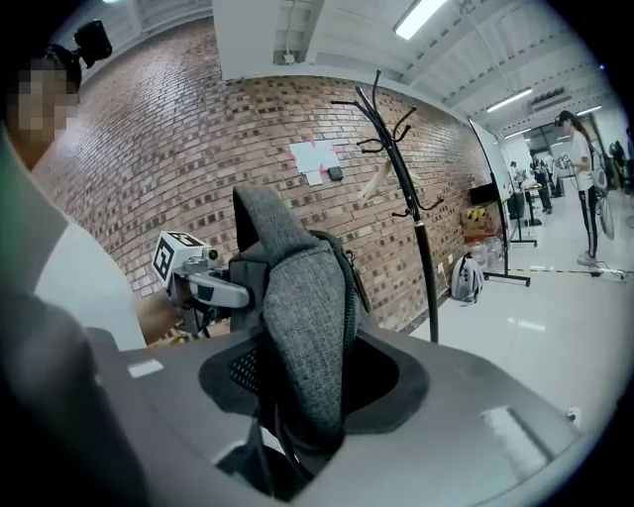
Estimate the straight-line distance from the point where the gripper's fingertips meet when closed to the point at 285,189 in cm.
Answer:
85.1

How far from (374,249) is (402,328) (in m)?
0.77

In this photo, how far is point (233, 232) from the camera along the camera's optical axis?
75.2cm

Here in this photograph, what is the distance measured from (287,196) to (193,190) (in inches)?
22.00

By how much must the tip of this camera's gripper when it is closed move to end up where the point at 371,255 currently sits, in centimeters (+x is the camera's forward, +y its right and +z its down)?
(88.8, 38.0, -2.2)

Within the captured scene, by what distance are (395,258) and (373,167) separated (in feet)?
2.33

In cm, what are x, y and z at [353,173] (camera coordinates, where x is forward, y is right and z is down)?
(95.0, 24.4, -53.7)

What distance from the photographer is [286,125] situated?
0.82 metres

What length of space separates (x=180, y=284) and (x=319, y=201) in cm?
81.7

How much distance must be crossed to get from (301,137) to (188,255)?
1.01 metres

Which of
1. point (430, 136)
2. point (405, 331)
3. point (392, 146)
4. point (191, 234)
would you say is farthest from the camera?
point (430, 136)

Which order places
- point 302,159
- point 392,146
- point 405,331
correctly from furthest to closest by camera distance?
point 405,331 → point 302,159 → point 392,146

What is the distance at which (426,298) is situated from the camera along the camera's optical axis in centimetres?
118.8

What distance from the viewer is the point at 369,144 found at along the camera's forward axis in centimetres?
99.3

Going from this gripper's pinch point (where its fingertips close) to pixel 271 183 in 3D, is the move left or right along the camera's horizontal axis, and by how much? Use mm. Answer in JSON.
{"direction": "left", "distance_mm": 258}

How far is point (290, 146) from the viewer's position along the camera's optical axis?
2.721ft

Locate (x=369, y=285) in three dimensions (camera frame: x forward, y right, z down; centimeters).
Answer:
(99.5, 36.4, 23.8)

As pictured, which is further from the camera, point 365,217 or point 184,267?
point 365,217

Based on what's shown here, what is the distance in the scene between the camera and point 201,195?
0.69 meters

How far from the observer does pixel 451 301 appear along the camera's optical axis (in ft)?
4.01

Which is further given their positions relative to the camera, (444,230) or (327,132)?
(444,230)

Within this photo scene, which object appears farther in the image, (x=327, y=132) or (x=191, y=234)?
(x=327, y=132)

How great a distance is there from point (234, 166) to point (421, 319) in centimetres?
188.9

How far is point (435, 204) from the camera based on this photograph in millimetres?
555

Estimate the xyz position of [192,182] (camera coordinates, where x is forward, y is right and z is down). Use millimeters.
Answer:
(674, -725, -400)

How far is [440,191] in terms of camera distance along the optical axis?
1253 mm

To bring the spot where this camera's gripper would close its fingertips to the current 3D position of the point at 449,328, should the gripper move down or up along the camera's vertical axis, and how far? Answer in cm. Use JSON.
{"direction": "down", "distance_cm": 63.4}
